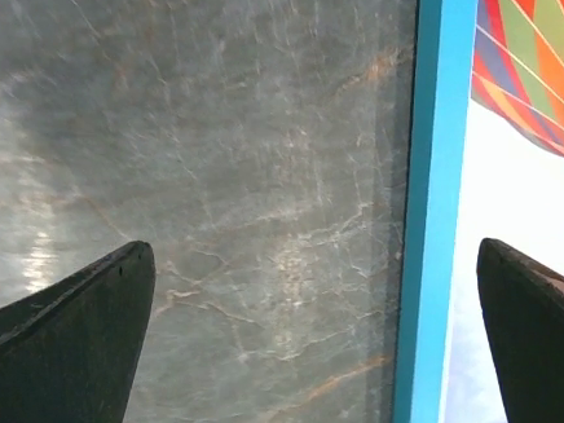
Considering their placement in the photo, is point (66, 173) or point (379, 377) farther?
point (379, 377)

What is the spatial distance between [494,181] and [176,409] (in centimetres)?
21.3

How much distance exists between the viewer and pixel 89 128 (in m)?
0.243

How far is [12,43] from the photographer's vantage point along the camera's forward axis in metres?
0.224

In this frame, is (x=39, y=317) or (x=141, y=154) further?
(x=141, y=154)

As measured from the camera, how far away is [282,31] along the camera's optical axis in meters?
0.256

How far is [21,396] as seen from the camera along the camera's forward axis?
8.8 centimetres

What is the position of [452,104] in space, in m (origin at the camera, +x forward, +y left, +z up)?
(0.269, -0.084, 0.053)

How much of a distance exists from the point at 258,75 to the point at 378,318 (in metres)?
0.154

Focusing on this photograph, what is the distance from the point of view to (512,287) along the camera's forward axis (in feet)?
0.387

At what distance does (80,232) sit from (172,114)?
0.216 ft

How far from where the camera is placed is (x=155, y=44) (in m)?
0.241

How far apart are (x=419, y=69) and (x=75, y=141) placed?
0.543 ft

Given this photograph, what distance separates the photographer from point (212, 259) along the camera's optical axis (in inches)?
10.95

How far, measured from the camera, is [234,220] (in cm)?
27.6

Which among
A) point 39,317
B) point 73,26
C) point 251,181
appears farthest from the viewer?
point 251,181

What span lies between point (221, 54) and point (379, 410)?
0.228 m

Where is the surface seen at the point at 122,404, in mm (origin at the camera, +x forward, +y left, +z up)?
(128, 35, -42)

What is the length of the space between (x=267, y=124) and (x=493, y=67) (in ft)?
0.423

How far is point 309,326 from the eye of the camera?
30.8 centimetres

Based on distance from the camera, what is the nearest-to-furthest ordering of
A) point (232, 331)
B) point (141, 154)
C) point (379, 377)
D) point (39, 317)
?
1. point (39, 317)
2. point (141, 154)
3. point (232, 331)
4. point (379, 377)

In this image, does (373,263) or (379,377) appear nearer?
(373,263)

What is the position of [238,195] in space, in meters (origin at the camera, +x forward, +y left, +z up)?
(0.273, 0.020, 0.008)
